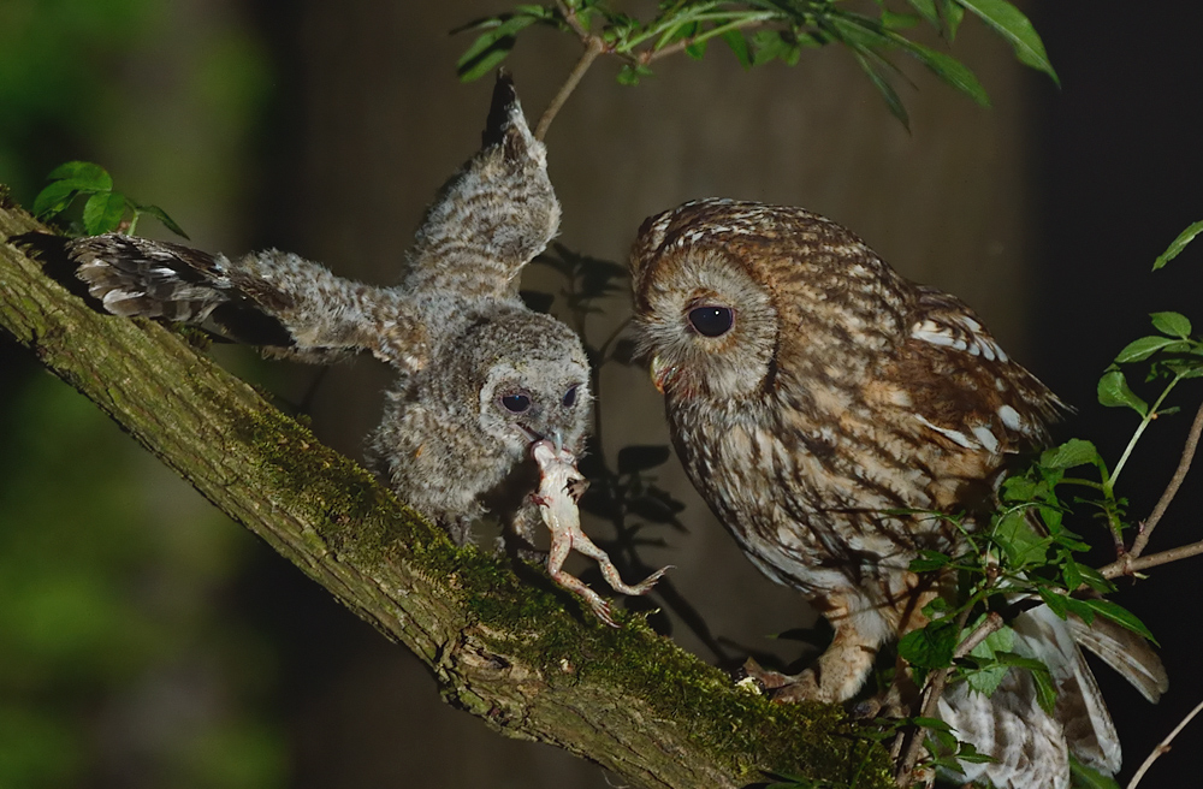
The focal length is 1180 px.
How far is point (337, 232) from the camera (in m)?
0.80
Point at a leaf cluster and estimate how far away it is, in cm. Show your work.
Position in the image: (95, 202)
Endpoints: (47, 185), (187, 233)
Apparent span = √((187 - 47)² + (233 - 185)²) = 148 px
Physical span ≈ 7.3 cm
Distance = focal length · physical span / apparent span = 1180 · 7.3 / 148 = 58.2 cm
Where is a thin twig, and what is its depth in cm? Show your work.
Position in the image: (569, 84)
Endpoints: (535, 138), (599, 39)
Apparent span = √((599 - 535)² + (138 - 39)²) = 118 px
Physical span ≈ 6.2 cm
Distance = focal length · physical span / apparent span = 1180 · 6.2 / 118 = 62.0 cm
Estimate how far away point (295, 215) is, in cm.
81.5
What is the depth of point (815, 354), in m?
0.60
